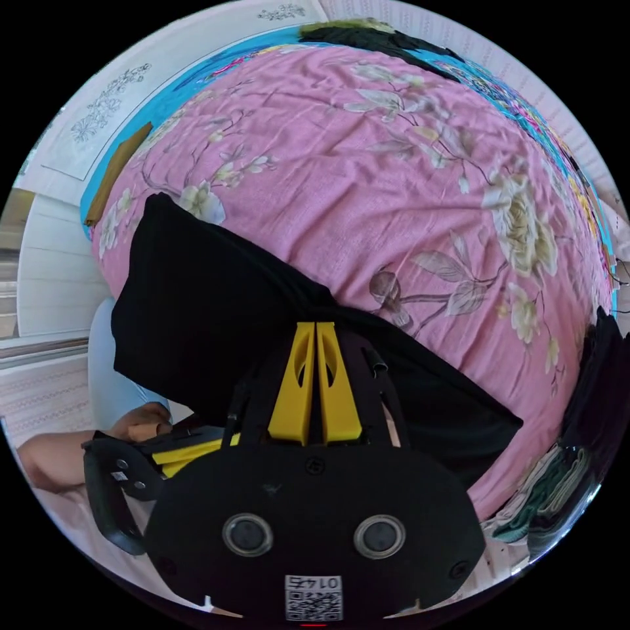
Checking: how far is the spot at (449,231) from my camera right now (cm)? Approx. 15cm
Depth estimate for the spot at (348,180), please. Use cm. Approx. 16cm
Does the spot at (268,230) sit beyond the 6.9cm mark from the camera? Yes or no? Yes
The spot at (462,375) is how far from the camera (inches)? Approx. 6in
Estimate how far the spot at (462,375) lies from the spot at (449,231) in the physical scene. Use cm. Approx. 15cm
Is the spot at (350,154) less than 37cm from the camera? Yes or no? Yes
